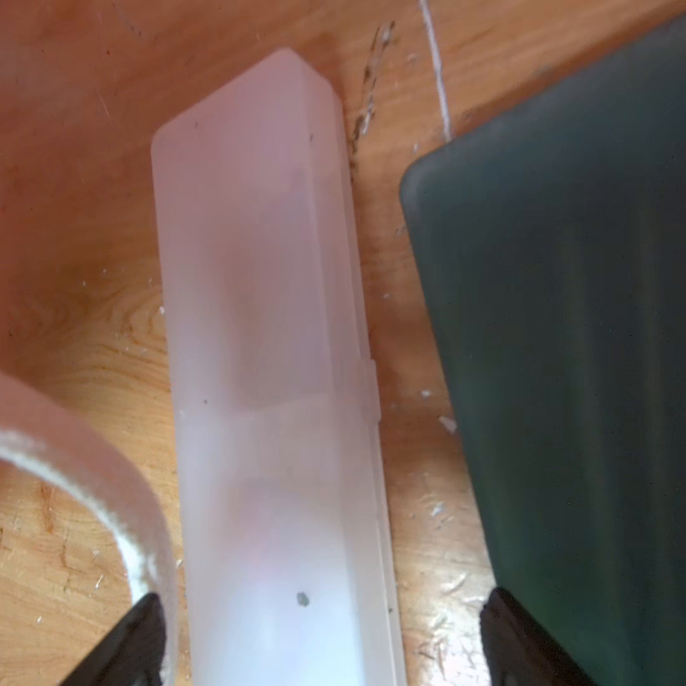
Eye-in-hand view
**How much should the claw move across and up or down to aim at the dark green case near (655,329)? A rough figure will do. Don't use digits.**
right: seven centimetres, up: five centimetres

**The frosted white pencil case near (277,395) is on the left or the right of the end effector?**
left

**Would the hand remain short of the dark green case near (655,329) following a 1 centimetre forward move along its axis?**
yes

**How far ahead of the fingertips is the frosted white pencil case near (277,395), measured along the gripper's pointing direction? A rough figure will do. Don't use digits.**
five centimetres

